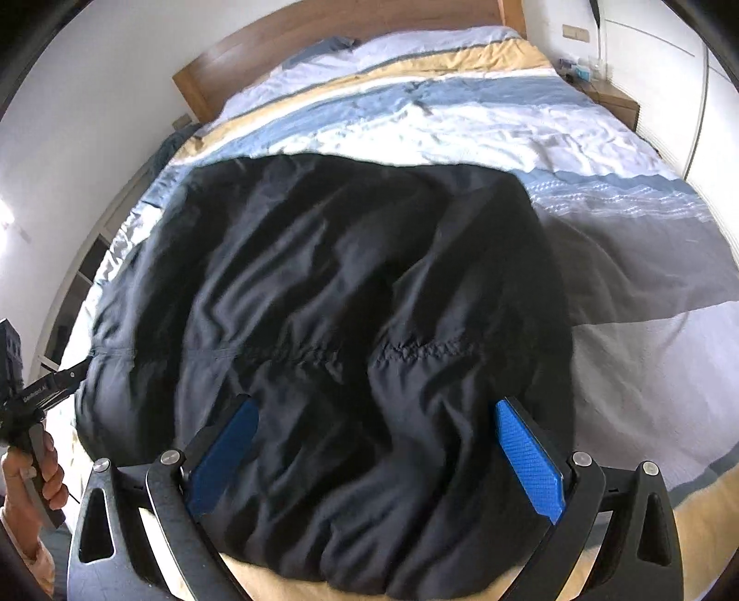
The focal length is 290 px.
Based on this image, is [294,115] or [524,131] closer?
[524,131]

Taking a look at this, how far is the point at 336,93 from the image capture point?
0.739m

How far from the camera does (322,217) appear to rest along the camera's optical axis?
15.0cm

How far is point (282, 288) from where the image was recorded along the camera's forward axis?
0.136m

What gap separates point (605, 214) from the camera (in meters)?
0.247

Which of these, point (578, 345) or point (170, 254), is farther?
point (578, 345)

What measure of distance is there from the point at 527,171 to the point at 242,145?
0.833 meters

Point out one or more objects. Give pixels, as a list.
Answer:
- bedside table (614, 99)

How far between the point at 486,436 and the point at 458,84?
0.855 metres

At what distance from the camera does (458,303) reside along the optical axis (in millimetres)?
125

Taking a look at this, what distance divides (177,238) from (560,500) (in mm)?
237

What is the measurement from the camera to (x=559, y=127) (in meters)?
0.372

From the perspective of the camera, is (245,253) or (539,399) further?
(245,253)

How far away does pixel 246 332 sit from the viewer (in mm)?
130

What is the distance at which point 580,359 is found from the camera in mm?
186

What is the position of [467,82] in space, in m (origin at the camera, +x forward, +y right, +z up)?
(0.581, 0.260, 0.673)

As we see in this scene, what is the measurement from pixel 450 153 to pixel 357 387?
39.8cm

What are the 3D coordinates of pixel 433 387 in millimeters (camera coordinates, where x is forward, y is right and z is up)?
(113, 23, -29)
